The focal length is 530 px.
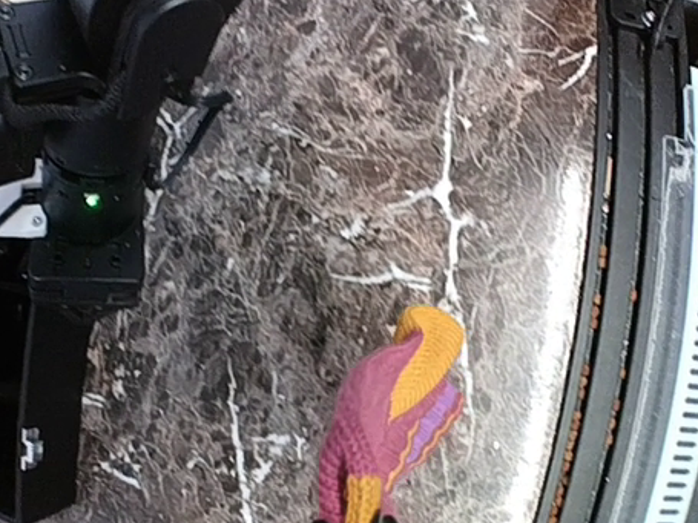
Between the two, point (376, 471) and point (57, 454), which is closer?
point (376, 471)

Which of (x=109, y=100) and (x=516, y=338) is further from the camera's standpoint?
(x=516, y=338)

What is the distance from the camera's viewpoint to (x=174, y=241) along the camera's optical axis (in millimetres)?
393

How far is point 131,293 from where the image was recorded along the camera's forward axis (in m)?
0.274

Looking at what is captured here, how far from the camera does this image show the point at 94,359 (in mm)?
387

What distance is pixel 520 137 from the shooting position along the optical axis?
1.233ft

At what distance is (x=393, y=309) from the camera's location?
368 mm

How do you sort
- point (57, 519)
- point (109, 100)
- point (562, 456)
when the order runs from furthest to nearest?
point (57, 519) → point (562, 456) → point (109, 100)

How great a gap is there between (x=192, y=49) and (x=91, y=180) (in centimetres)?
9.4

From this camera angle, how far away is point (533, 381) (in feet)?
1.150

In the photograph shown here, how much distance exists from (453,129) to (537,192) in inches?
3.09

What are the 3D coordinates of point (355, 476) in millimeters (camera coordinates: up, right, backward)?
(-37, 1, -87)

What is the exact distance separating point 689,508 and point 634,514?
50 millimetres

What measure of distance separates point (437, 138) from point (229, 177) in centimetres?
16.1

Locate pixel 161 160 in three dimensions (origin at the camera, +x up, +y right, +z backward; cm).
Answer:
(8.2, -15.2, -40.4)

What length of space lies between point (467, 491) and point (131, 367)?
0.885ft

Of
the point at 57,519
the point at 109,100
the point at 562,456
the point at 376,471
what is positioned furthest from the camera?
the point at 57,519

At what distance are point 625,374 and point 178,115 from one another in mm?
404

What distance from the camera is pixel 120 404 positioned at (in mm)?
379

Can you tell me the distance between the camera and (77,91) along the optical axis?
0.164 metres

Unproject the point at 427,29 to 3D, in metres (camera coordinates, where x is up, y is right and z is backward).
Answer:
(0.188, 0.064, -0.396)

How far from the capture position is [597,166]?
0.366 m
